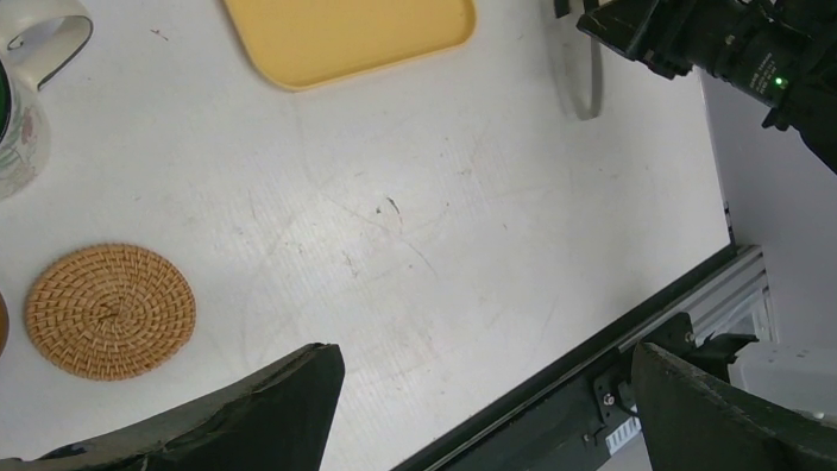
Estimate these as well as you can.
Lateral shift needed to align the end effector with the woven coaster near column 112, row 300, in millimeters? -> 268 mm left.
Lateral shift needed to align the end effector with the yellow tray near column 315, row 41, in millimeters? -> 144 mm left.
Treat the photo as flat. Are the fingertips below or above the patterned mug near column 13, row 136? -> Below.
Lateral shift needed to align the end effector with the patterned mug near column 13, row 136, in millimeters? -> 241 mm left.
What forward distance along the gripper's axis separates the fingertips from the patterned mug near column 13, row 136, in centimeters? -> Roughly 14.4 cm.
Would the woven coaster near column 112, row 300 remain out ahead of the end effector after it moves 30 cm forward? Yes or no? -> No.
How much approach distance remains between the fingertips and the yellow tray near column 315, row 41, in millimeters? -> Roughly 350 mm.
